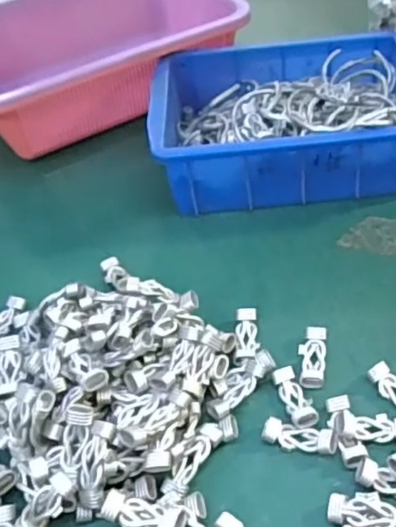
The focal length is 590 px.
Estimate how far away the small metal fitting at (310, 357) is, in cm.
39.1
